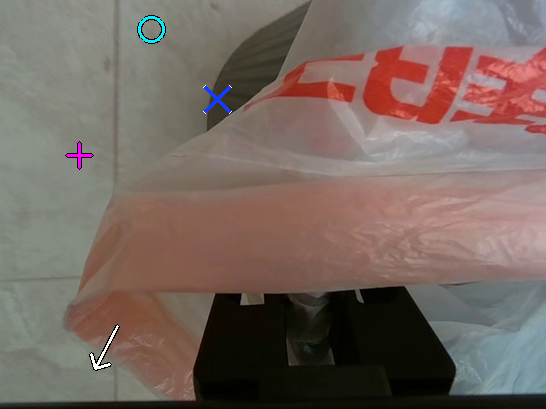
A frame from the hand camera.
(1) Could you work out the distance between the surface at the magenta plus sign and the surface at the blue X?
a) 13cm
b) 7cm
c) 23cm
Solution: a) 13cm
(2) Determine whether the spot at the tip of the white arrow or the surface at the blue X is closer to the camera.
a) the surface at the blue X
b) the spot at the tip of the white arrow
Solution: a) the surface at the blue X
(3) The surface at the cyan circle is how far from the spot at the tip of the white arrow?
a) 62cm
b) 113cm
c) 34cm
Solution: c) 34cm
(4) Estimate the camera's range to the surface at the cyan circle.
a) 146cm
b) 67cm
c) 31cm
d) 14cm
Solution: c) 31cm
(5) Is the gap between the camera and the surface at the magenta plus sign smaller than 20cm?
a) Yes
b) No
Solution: b) No
